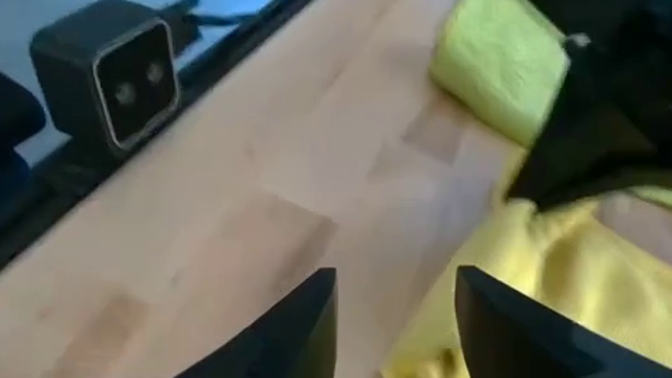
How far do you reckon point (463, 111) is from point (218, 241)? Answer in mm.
around 176 mm
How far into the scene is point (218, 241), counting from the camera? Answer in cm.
around 19 cm
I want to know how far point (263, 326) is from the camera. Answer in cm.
around 7 cm
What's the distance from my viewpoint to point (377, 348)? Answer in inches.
around 7 in
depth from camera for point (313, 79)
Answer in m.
around 0.28 m
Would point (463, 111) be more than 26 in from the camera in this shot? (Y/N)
N
